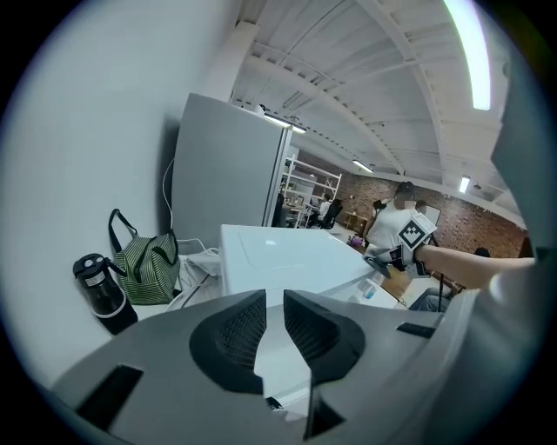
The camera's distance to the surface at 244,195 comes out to 0.68 meters.
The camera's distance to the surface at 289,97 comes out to 1.93 meters.
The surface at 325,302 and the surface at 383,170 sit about 5.23 meters from each other.
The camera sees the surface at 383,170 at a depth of 3.60 meters.
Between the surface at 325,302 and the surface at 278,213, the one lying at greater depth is the surface at 278,213.
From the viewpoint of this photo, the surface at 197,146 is 0.49 meters away.
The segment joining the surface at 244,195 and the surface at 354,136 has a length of 3.30 meters.
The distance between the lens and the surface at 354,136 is 2.57 meters.
